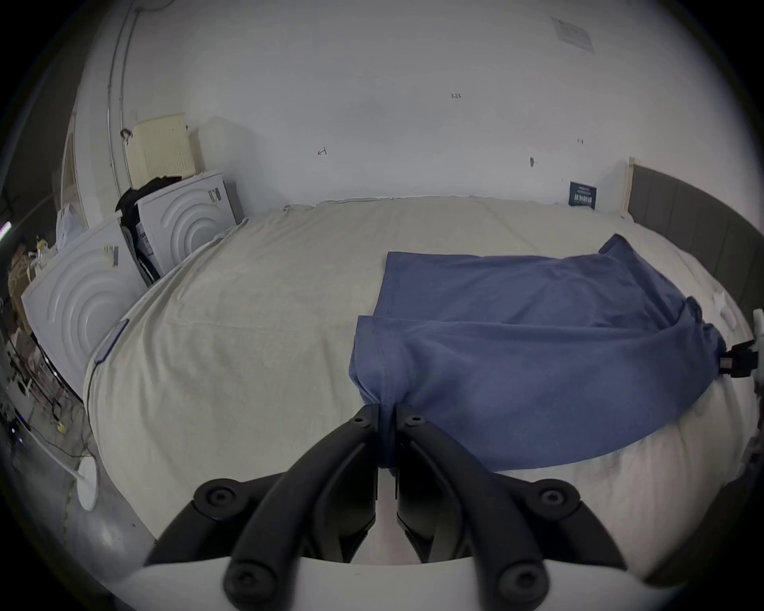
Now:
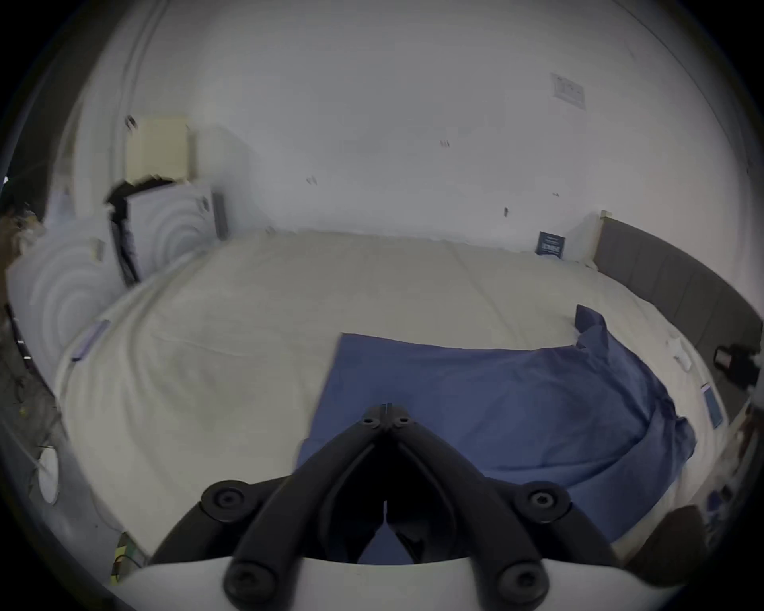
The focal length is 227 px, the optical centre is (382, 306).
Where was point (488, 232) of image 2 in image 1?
[515, 186]
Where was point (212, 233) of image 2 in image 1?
[230, 221]
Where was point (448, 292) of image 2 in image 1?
[484, 242]
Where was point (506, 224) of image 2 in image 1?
[532, 176]
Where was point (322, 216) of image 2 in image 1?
[340, 188]
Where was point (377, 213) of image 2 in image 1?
[397, 177]
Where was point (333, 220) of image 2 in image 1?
[352, 190]
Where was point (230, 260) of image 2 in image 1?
[247, 239]
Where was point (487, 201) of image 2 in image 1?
[510, 153]
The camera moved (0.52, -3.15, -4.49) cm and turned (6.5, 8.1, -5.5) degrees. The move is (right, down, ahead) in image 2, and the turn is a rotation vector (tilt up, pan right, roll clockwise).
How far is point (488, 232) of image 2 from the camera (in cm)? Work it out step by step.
Same point in image 1: (515, 186)
Lens distortion: too large to triangulate
Depth by eye ≈ 101.7 cm
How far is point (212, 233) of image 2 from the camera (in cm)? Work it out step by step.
Same point in image 1: (230, 221)
Lens distortion: too large to triangulate
Depth by eye ≈ 103.7 cm
